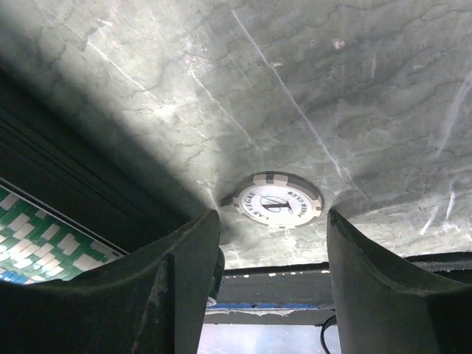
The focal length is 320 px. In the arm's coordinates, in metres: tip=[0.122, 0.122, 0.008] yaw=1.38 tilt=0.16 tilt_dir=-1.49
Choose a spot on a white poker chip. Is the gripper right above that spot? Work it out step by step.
White poker chip: pixel (276, 199)
Going straight down, the gripper lands at: (271, 214)
Error right in the picture ≈ 0.003 m
Error up in the picture ≈ 0.013 m
Picture right, in the arm's axes = (cos(yaw), sin(yaw)) = (cos(1.38), sin(1.38)) = (0.190, 0.982)
Picture up, in the arm's axes = (-sin(yaw), cos(yaw)) = (-0.982, 0.190)
Move = error right × picture right + error up × picture up = 0.003 × (0.190, 0.982) + 0.013 × (-0.982, 0.190) = (-0.012, 0.005) m
Goal = tip + move = (0.122, 0.122) + (-0.012, 0.005) = (0.110, 0.127) m
Distance to move = √((-0.012)² + 0.005²) = 0.013 m
Lined up (within 0.02 m)? 0.013 < 0.02, so yes
